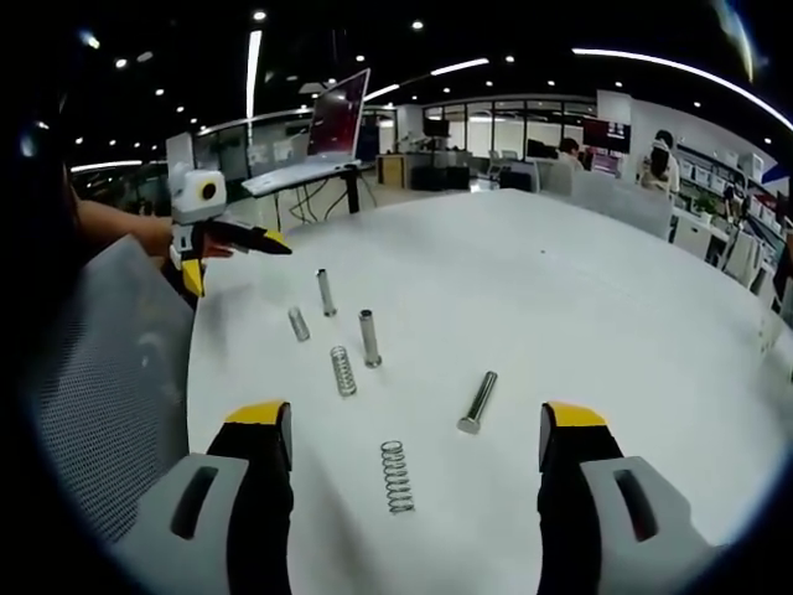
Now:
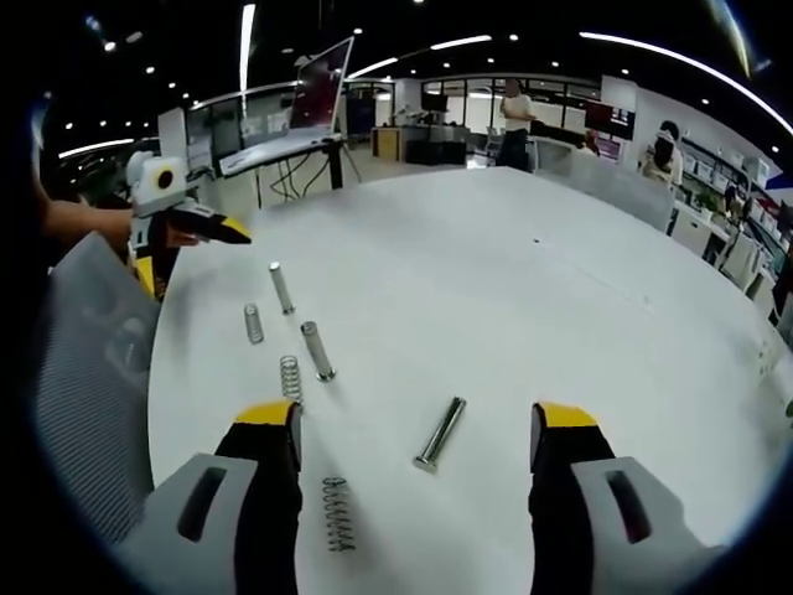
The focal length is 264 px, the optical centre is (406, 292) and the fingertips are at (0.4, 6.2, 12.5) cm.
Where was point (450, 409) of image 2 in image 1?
[484, 381]
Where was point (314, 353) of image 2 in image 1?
[366, 340]
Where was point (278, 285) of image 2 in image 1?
[322, 288]
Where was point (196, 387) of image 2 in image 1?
[241, 380]
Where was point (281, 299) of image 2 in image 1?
[325, 301]
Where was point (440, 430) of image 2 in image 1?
[478, 396]
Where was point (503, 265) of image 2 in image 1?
[517, 273]
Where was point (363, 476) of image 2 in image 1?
[412, 442]
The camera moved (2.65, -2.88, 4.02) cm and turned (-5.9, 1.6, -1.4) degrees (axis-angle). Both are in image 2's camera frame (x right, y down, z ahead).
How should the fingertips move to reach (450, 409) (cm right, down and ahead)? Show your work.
Match in image 1: (484, 381)
Lens distortion: small
Corrected for the turn = (484, 381) rotated by (5.9, -1.6, 1.4) degrees = (472, 353)
Disparity in y = 353 - 409 = -56 px
Pixels from centre = 353 - 292 = 61 px
Depth = (focal length · move down - pixels from centre · move ahead) / disparity = (264 · (-2.88) - 61 · 4.02) / (-56) = (-760.32 - 245.22) / (-56) = -1005.54 / (-56) = 18.0 cm
Right of the camera ≈ 3.2 cm
Down from the camera ≈ 8.7 cm
Offset = (right, down, depth) - fingertips = (3.2, 8.7, 18.0) - (0.4, 6.2, 12.5) = (2.8, 2.5, 5.5) cm
If I closed now, would that point be between the fingertips? no
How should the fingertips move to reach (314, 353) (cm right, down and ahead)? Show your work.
Match in image 1: (366, 340)
Lens distortion: too large to triangulate
Depth by eye ≈ 18.0 cm
Right of the camera ≈ -6.7 cm
Down from the camera ≈ 4.5 cm
Offset = (right, down, depth) - fingertips = (-6.7, 4.5, 18.0) - (0.4, 6.2, 12.5) = (-7.1, -1.7, 5.5) cm
If I closed now, would that point be between the fingertips? no
